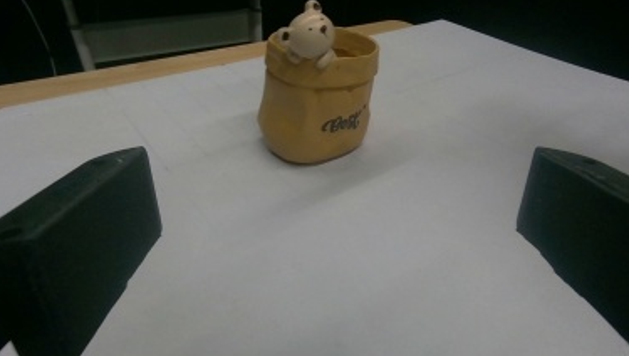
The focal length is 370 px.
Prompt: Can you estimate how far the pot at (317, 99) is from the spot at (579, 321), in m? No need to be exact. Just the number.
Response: 0.19

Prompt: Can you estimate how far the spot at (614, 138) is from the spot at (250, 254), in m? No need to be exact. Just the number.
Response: 0.35

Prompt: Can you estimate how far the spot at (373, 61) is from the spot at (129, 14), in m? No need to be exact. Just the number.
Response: 1.56

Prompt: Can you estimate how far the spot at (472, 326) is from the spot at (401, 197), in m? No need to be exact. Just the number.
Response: 0.10

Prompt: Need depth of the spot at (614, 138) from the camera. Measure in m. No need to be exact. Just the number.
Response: 0.33

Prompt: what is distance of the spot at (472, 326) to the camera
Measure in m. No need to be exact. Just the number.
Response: 0.17

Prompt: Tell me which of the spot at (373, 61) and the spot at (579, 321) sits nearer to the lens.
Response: spot at (579, 321)

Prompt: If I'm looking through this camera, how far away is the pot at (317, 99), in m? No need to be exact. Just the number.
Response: 0.23

